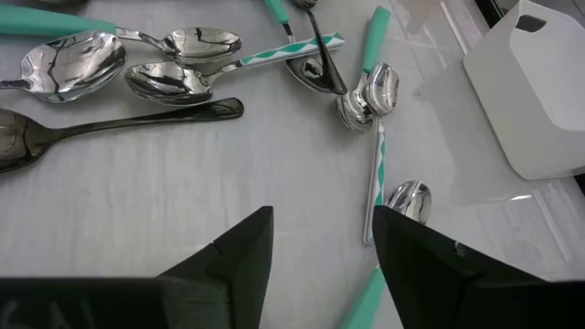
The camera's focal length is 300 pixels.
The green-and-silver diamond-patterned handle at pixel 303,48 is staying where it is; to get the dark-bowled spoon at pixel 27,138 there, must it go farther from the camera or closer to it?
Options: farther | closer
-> farther
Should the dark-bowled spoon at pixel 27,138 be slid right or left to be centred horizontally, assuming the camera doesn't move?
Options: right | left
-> right
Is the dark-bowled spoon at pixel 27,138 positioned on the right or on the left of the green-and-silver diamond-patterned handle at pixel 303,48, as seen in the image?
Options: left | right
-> left
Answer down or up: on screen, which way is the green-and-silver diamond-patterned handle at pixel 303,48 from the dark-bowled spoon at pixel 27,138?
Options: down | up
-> up
